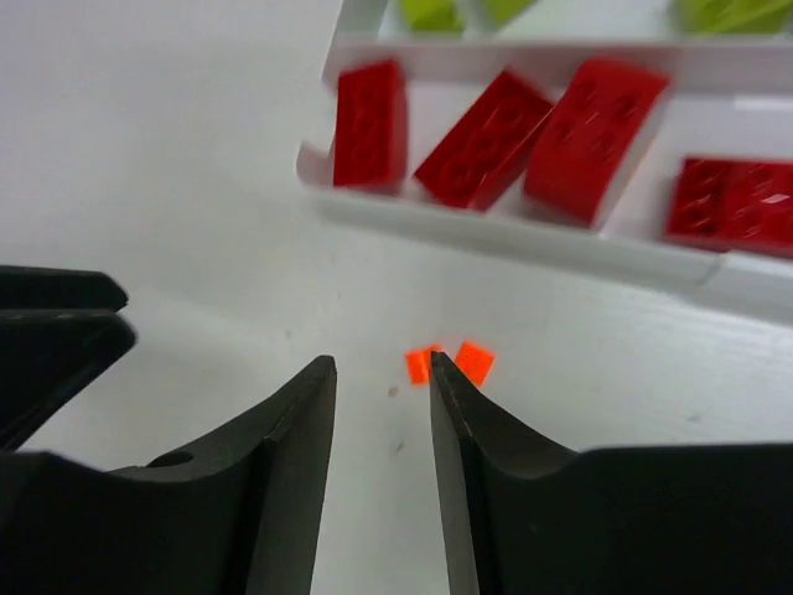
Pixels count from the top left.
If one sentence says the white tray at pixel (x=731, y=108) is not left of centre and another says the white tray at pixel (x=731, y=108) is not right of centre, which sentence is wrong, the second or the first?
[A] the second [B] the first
A
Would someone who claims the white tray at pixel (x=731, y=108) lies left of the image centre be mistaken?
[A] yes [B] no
A
